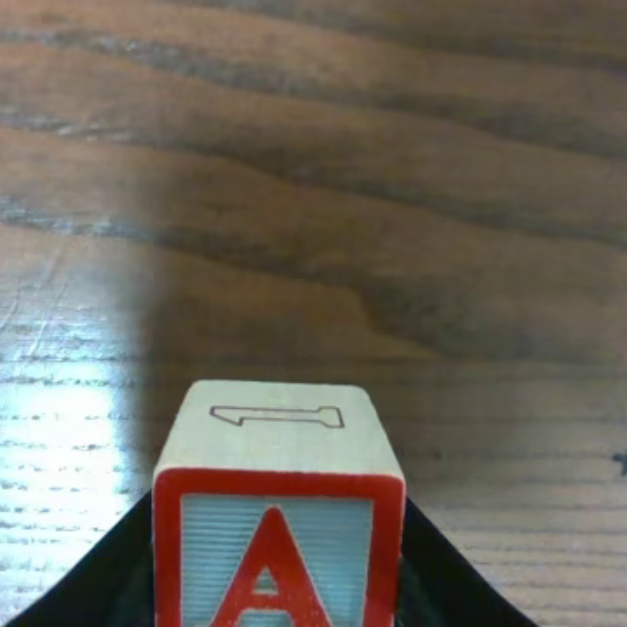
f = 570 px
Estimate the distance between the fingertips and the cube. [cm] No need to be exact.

Estimated at 3 centimeters.

